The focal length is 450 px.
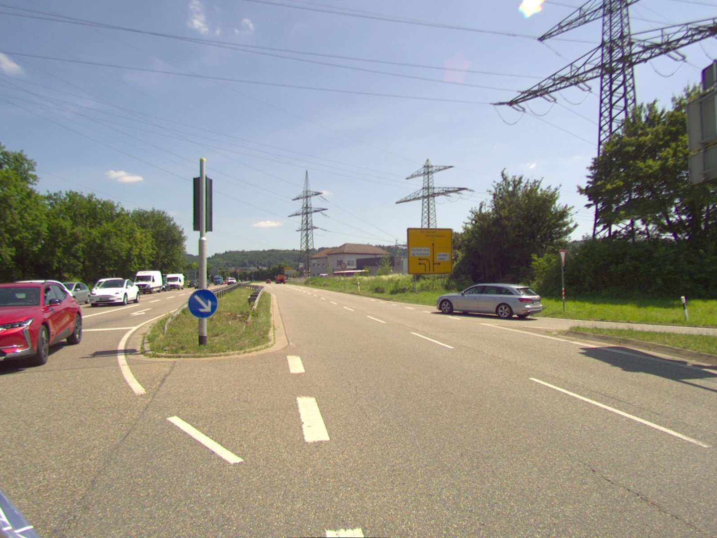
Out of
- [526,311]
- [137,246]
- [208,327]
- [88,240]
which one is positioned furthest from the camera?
[137,246]

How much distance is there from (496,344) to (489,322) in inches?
246

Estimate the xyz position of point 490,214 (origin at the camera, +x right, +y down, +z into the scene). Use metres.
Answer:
(11.21, -4.48, 38.47)

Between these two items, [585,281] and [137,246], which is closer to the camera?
[585,281]

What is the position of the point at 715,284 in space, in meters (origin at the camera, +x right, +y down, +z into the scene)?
(17.76, 0.74, 22.97)

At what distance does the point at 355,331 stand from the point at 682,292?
19.3 meters

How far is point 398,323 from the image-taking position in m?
15.7

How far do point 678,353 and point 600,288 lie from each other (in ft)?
59.5

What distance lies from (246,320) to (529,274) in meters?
25.1

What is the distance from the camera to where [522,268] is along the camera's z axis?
32325mm

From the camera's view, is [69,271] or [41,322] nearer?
[41,322]

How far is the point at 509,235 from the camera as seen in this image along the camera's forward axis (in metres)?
32.8

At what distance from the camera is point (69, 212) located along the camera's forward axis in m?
45.1

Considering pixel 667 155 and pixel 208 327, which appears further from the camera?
pixel 667 155

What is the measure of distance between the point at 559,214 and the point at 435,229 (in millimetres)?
9707

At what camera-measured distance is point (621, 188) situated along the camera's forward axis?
2592 centimetres

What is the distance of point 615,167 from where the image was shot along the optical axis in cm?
2762

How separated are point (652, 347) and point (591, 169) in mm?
23159

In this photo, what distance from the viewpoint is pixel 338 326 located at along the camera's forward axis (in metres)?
14.1

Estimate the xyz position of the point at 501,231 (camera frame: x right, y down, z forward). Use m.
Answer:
(11.10, -2.82, 35.18)

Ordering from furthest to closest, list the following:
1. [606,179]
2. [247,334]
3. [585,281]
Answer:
1. [606,179]
2. [585,281]
3. [247,334]

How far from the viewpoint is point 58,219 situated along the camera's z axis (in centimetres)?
4391

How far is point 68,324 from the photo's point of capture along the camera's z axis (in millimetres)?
9669
